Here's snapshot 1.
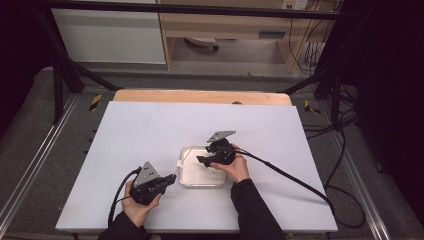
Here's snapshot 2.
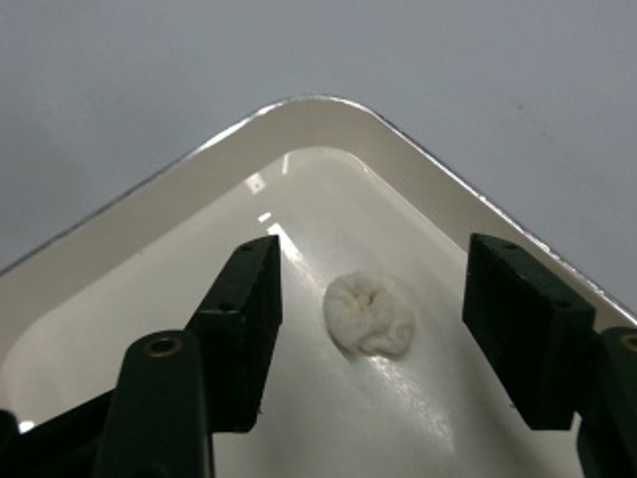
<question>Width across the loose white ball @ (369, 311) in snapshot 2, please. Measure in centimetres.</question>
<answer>2.4 centimeters</answer>
